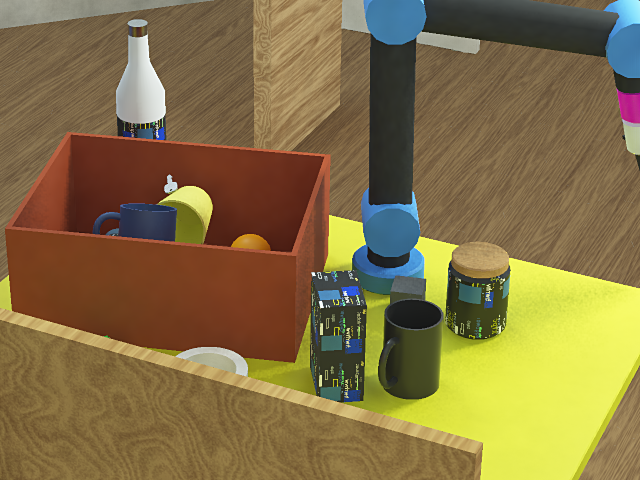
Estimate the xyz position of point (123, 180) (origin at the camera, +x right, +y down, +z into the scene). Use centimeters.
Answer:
(-29.7, -9.0, 260.2)

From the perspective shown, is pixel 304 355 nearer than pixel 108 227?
Yes

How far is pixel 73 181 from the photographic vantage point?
8.580 feet

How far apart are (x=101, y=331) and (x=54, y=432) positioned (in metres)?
0.52

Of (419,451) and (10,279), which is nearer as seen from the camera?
(419,451)

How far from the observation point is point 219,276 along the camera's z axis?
2.31m

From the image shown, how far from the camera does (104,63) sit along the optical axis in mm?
4903

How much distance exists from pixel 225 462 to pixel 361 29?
11.324 ft

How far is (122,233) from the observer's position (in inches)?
94.14

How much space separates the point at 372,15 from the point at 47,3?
2985 millimetres

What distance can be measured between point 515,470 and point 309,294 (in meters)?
0.44

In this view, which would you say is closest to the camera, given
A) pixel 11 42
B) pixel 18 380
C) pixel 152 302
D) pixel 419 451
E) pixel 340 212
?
pixel 419 451

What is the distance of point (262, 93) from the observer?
4.25 m

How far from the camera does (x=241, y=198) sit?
8.482ft

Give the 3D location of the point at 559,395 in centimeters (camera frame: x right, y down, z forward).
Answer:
(32.1, 20.8, 230.4)

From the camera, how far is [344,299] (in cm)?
222.0

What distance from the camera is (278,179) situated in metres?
2.56

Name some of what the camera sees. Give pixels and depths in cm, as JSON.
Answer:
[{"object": "jar", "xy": [477, 290], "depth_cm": 237.2}]
